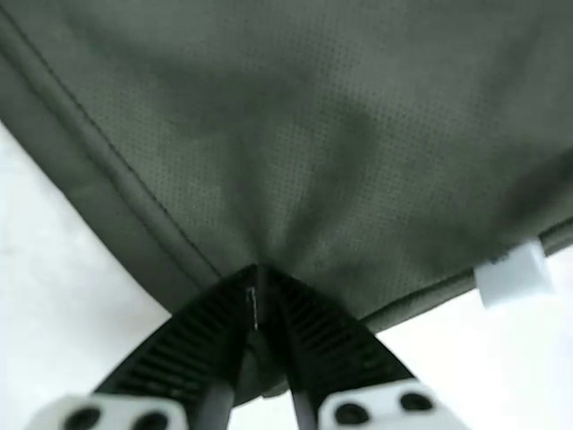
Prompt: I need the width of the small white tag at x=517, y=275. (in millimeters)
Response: Around 13 millimeters.

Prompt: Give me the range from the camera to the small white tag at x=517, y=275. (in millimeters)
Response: Around 115 millimeters.

